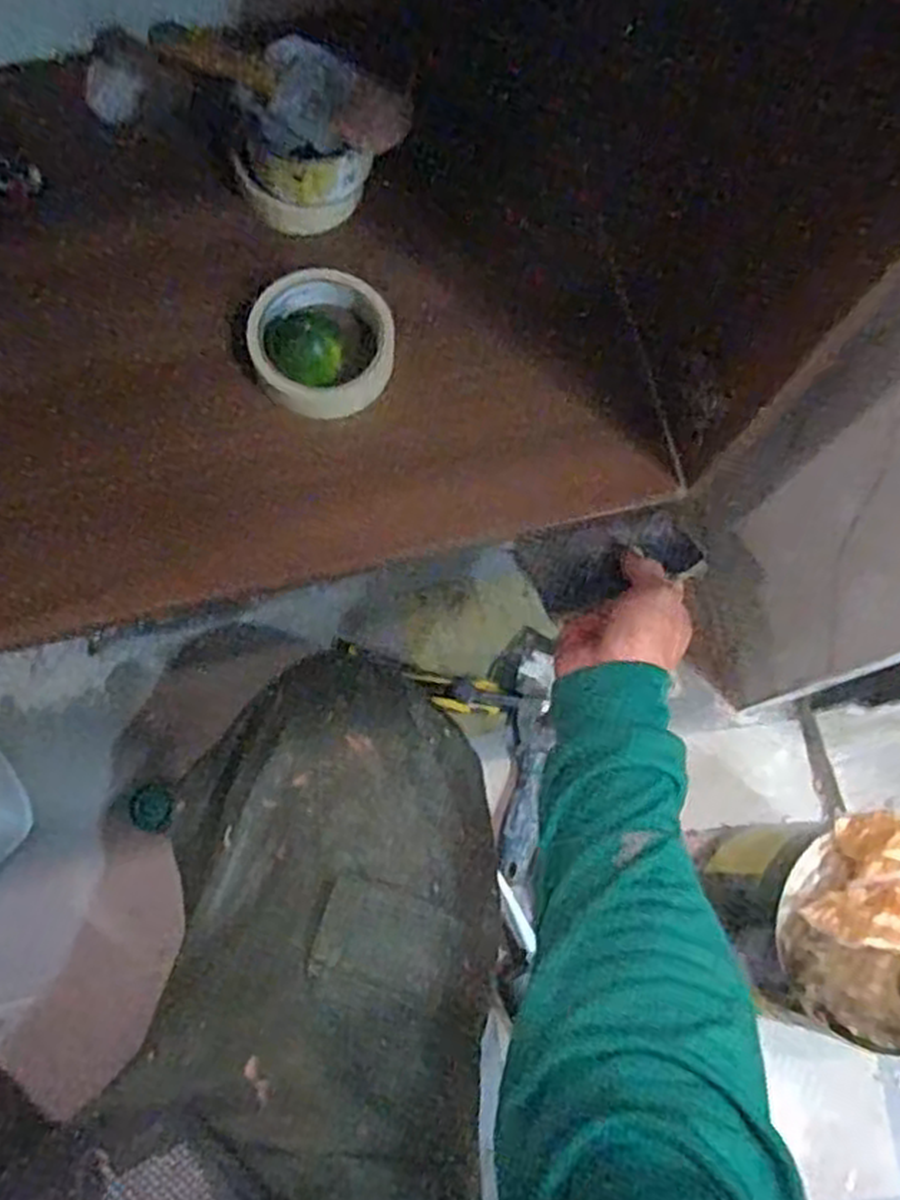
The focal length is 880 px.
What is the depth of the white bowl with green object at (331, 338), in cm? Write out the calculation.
Opposite edges: (319, 268), (319, 421)
Real size ≈ 10.1 cm
Size in the image = 421 - 268 = 153 px
Distance = focal length · real size / size in the image = 880 · 10.1 / 153 = 58.1 cm
